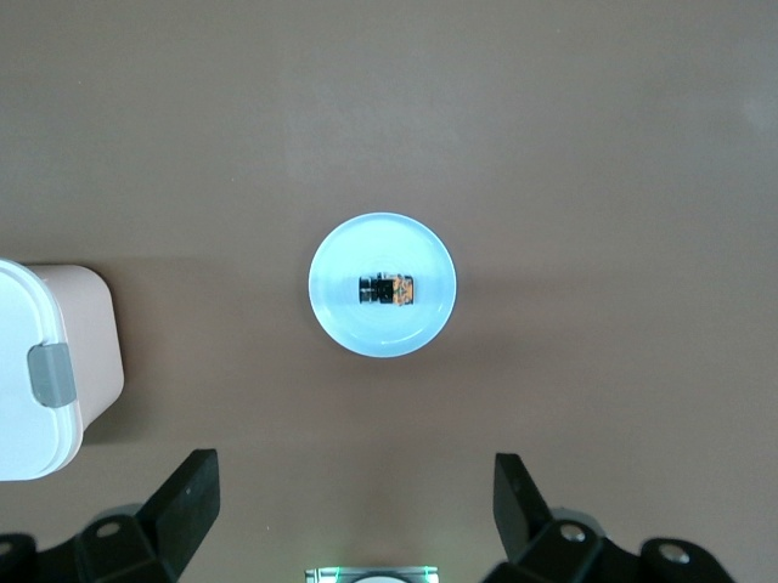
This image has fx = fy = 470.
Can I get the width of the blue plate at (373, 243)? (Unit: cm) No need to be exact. 18 centimetres or so.
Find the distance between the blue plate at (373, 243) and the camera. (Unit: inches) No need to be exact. Approximately 23 inches.
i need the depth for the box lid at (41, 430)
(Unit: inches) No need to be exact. About 18 inches.
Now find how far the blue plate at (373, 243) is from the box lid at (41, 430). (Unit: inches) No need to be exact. Roughly 16 inches in a straight line.
